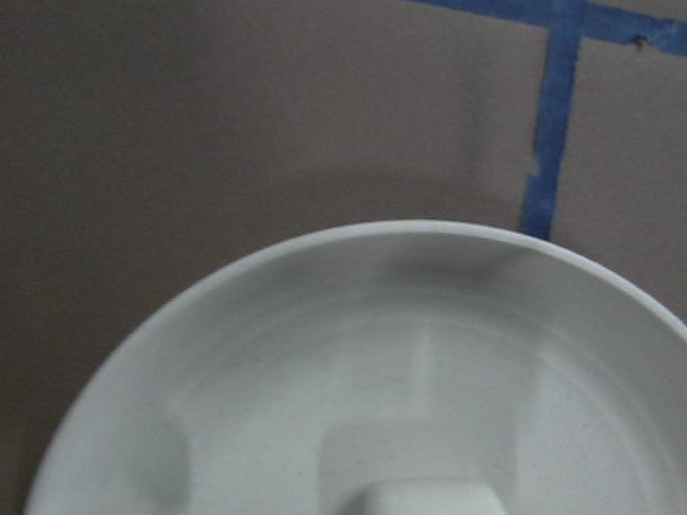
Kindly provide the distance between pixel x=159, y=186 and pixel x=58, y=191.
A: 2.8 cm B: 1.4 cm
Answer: A
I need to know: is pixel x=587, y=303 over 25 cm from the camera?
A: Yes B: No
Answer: B
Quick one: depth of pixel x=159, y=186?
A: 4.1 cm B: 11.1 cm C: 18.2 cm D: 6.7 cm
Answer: C
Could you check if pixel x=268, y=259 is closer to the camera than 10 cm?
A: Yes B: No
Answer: B
